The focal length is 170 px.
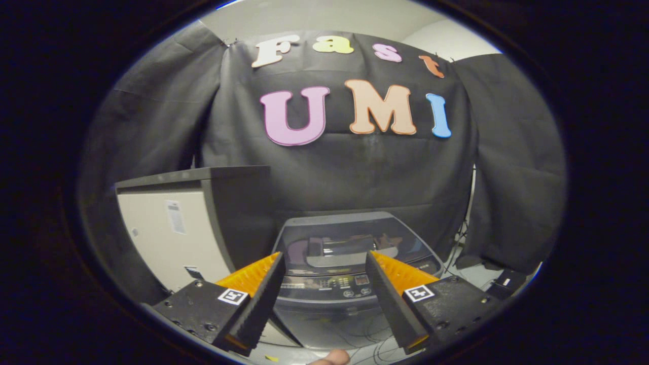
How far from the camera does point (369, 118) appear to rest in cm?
59.9

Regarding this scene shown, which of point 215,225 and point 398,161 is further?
point 398,161

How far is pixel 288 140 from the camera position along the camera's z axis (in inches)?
23.59

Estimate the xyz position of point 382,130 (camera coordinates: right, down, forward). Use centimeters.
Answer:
(21.5, -27.1, 60.8)

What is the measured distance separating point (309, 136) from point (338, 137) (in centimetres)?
11.1

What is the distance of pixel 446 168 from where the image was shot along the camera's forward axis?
65.5 centimetres

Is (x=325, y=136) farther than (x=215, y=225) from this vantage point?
Yes

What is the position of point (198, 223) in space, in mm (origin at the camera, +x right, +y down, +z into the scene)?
(-184, 56, 177)

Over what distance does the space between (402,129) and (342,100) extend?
0.285 m

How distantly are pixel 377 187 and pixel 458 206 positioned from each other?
553 millimetres

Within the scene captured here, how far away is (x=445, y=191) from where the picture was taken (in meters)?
0.685

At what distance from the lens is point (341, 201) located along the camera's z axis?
25.94 inches

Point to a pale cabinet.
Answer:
(167, 233)

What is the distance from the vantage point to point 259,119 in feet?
1.904

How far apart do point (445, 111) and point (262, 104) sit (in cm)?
86.9

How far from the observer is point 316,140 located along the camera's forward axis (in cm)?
61.0

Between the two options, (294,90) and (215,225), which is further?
(294,90)

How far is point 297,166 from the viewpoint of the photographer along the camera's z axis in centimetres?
62.2
